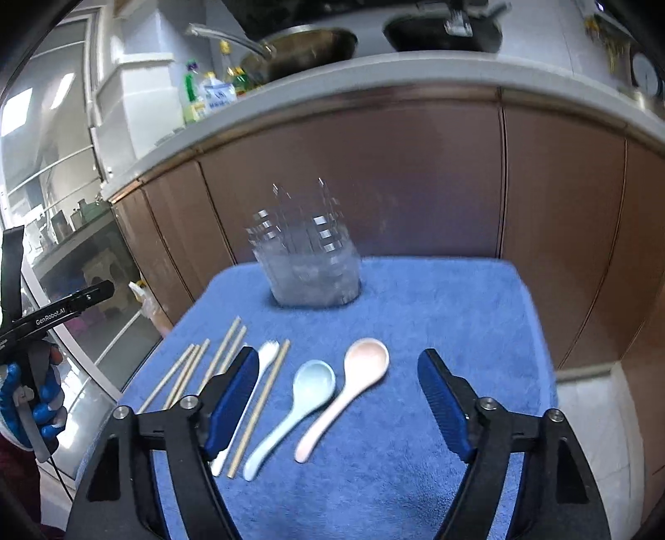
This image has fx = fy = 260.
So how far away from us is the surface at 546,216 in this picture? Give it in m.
It's 0.316 metres away.
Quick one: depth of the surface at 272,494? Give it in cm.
Somewhere near 16.8 centimetres.
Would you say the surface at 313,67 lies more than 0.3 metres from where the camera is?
yes
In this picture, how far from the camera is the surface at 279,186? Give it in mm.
Estimated at 426 millimetres.
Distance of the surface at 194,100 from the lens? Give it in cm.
51.6 centimetres or so.
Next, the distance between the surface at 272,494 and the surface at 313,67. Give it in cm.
That's roughly 77.9 centimetres.
